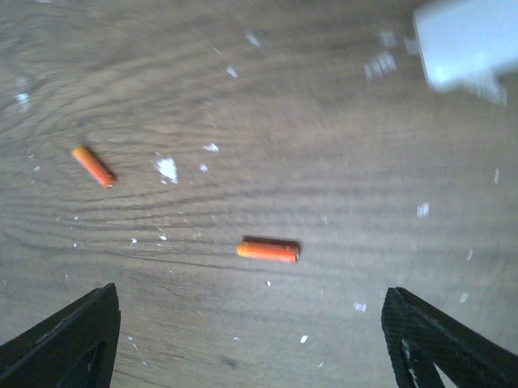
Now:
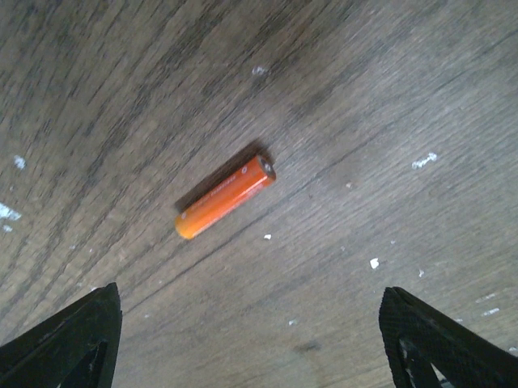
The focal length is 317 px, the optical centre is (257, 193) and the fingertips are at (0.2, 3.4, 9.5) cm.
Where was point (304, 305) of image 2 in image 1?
[251, 334]
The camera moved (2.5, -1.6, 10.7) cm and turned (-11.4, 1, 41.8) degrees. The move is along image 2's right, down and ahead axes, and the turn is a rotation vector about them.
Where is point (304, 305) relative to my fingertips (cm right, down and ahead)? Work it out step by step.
Same point in image 1: (251, 334)
Lens distortion: small
Corrected for the turn = (251, 334) rotated by (11.4, -1, -41.8) degrees = (315, 241)
Disparity in y = 241 - 305 = -64 px
Pixels from centre = 241 - 193 = 48 px
Depth = (focal length * move down - pixels from centre * move ahead) / disparity = (317 * (-1.6) - 48 * 10.7) / (-64) = (-507.2 - 513.6) / (-64) = -1020.8 / (-64) = 15.9 cm
Right of the camera = (x - centre x) * depth / focal length = (304 - 257) * 15.9 / 317 = 2.4 cm
Down from the camera = (y - centre y) * depth / focal length = (305 - 193) * 15.9 / 317 = 5.6 cm
From the fingertips = (right, down, depth) - fingertips = (2.4, 5.6, 15.9) - (0.2, 3.4, 9.5) = (2.2, 2.2, 6.4) cm
Would closing now pinch that exact spot? no
